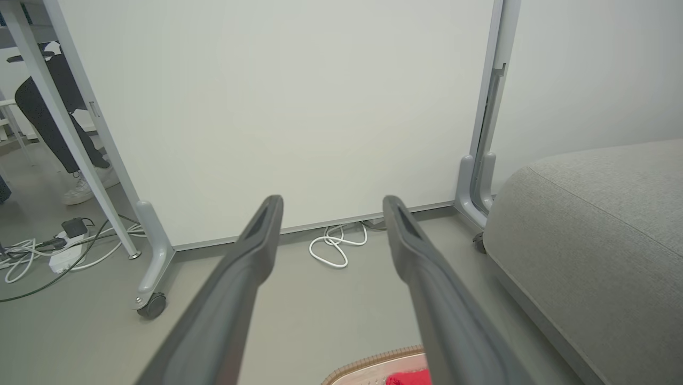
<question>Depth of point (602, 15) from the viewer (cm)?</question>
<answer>about 65.2 centimetres</answer>
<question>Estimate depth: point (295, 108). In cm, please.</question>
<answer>about 65.2 centimetres</answer>
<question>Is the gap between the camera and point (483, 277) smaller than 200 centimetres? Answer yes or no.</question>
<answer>yes</answer>
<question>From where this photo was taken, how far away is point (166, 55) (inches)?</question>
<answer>about 21.6 inches</answer>
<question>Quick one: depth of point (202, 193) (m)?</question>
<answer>about 0.722 metres</answer>
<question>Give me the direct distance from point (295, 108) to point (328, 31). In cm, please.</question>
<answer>about 19.4 centimetres</answer>
